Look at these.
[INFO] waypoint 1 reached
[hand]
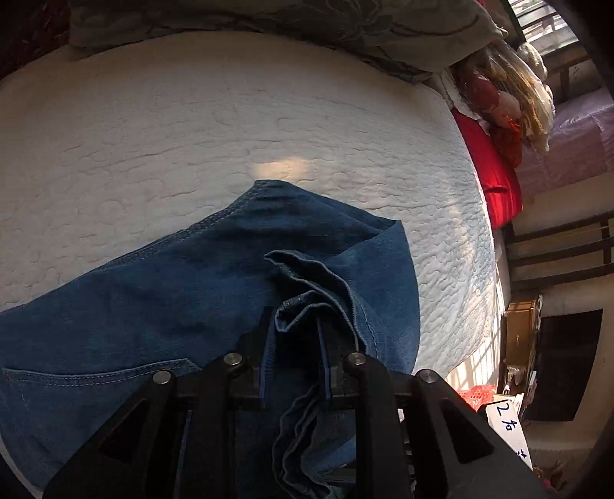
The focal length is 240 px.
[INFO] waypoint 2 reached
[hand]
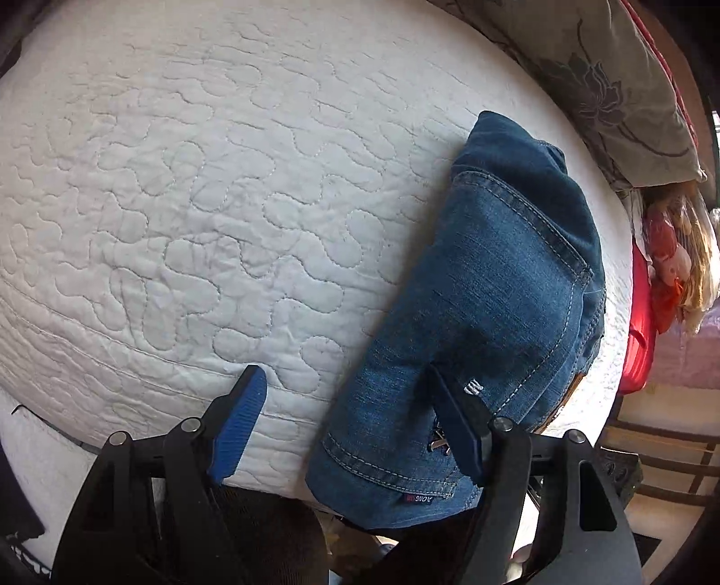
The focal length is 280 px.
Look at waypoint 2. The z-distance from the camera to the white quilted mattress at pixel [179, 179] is 9.5 centimetres.
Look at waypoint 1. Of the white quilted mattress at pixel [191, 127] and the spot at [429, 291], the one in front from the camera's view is the white quilted mattress at pixel [191, 127].
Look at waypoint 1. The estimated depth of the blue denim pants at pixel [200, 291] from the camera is 13.3 centimetres.
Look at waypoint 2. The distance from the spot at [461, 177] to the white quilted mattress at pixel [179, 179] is 12.7 centimetres.
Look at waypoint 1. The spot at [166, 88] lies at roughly 14.8 centimetres from the camera.
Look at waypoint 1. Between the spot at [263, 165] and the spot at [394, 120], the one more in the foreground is the spot at [263, 165].
